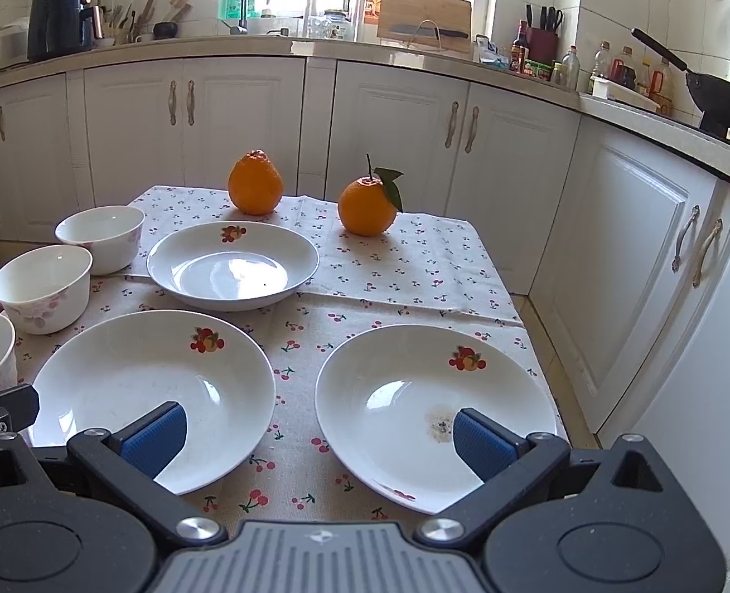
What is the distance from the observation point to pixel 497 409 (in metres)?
0.316

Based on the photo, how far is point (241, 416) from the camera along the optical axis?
26.8 cm

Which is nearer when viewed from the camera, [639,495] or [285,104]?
[639,495]

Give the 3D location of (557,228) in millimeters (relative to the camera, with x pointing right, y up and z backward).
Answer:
(635, 225, -1245)

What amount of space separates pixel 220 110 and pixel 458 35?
3.023 ft

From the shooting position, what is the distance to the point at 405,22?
4.255 feet

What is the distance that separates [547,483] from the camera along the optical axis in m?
0.076

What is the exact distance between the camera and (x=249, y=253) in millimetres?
479

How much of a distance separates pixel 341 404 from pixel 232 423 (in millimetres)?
79

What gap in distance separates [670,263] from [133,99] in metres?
1.496

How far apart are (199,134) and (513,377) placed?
1.160m

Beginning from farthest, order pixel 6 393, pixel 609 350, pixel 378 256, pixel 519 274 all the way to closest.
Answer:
pixel 519 274 > pixel 609 350 > pixel 378 256 > pixel 6 393

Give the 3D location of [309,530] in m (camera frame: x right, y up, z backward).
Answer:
(-0.007, -0.033, -0.052)

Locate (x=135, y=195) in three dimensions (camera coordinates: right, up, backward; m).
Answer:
(-0.768, 0.351, -1.224)

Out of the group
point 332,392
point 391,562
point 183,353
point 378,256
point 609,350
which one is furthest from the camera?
point 609,350

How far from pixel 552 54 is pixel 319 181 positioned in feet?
3.427

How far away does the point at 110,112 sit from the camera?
1.060 m

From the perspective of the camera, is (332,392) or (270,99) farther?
(270,99)

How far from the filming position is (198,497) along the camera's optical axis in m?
0.217

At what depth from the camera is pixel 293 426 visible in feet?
0.927

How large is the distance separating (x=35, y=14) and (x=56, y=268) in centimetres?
131.8

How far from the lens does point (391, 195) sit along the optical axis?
1.788ft

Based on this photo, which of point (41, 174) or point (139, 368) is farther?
point (41, 174)
